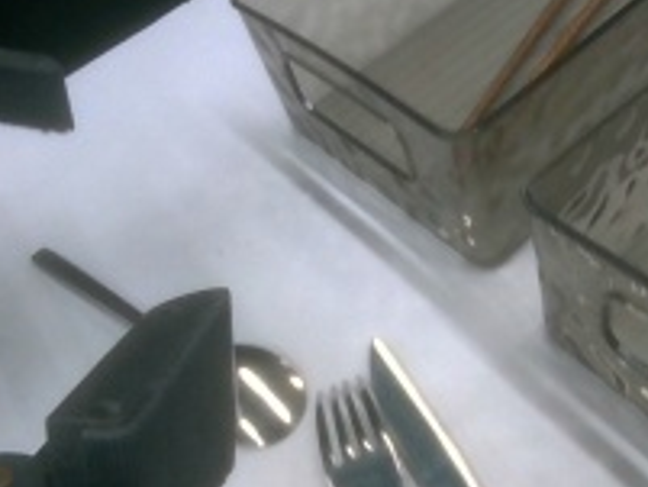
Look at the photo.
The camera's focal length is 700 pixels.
1. how far is the knife at column 446, row 482 from the surface at column 501, row 324 in real life
(Unit: centimetres)
~6.7 centimeters
2. Identify whichever of the knife at column 446, row 482 and the surface at column 501, row 324 lies farther from the camera.
the surface at column 501, row 324
3. Please tell me the depth of the surface at column 417, row 211 as seen from the camera. (Unit: centimetres)
~29.8 centimeters
